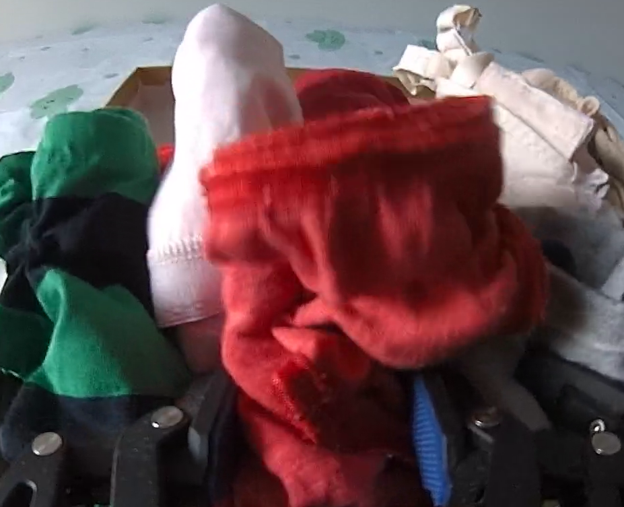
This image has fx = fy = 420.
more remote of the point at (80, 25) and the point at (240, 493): The point at (80, 25).
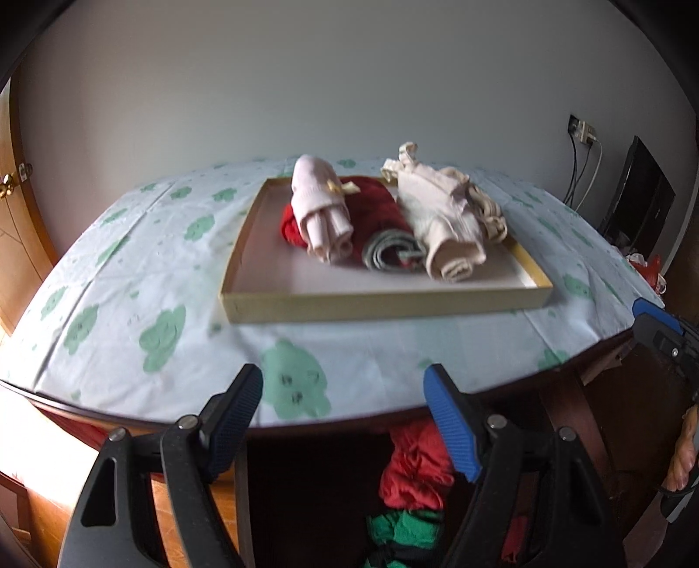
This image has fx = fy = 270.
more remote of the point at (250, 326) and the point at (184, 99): The point at (184, 99).
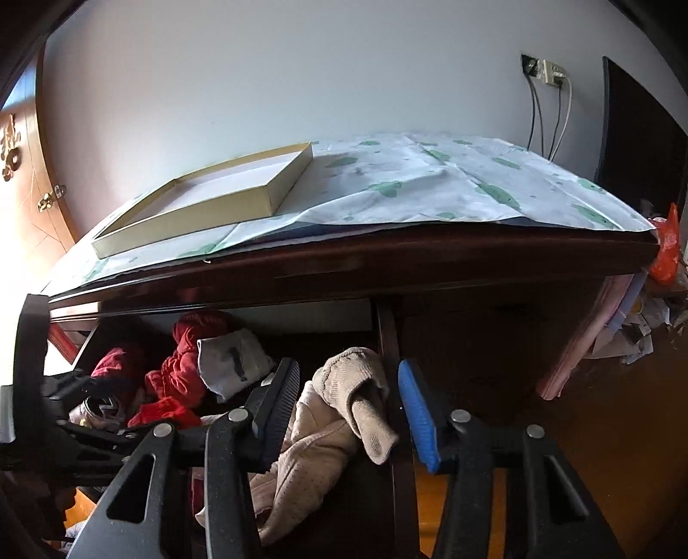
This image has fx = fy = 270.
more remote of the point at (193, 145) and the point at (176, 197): The point at (193, 145).
